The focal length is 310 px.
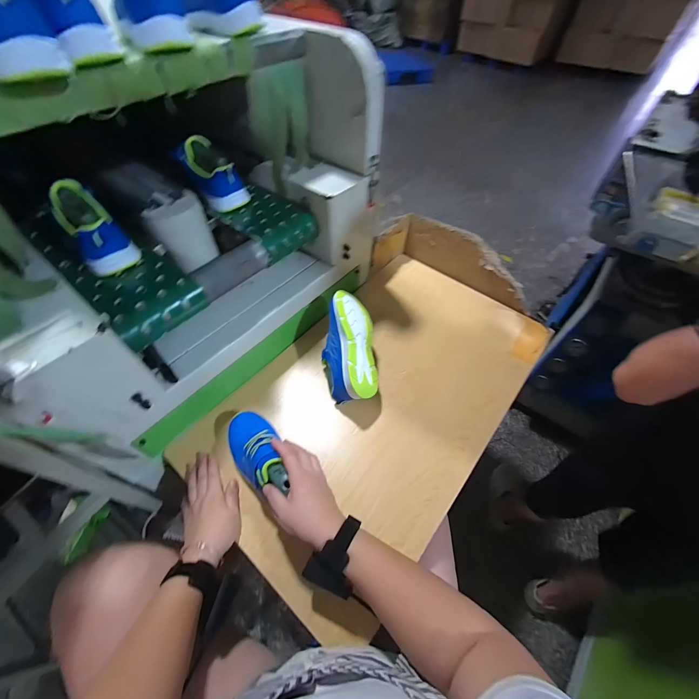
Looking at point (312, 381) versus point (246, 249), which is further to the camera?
point (312, 381)

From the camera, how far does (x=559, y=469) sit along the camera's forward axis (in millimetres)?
832

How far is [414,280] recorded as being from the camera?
35.09 inches

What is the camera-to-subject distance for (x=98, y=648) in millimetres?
386

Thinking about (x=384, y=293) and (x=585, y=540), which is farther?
(x=585, y=540)

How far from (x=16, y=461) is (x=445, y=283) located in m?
0.89

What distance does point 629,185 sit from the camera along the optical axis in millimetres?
647

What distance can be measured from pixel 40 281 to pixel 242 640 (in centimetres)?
61.9

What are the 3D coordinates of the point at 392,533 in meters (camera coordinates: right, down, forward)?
(0.072, 0.307, 0.516)

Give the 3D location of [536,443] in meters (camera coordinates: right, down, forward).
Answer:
(0.839, 0.422, 1.388)

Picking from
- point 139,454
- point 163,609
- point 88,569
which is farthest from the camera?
point 139,454

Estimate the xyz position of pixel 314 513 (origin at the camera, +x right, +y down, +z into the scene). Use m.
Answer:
(-0.049, 0.226, 0.427)

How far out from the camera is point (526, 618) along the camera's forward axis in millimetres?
1041

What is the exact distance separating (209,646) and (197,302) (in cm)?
49.8

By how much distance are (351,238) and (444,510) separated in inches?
23.31

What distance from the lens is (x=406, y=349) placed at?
766mm

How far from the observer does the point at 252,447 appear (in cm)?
53.1

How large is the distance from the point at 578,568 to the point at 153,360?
59.51 inches

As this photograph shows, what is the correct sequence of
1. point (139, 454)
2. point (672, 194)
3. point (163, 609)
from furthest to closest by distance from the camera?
1. point (672, 194)
2. point (139, 454)
3. point (163, 609)

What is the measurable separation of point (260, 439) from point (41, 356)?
0.31m

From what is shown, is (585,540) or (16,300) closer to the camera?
(16,300)

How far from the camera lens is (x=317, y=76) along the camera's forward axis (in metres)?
0.56

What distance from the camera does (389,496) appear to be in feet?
1.84
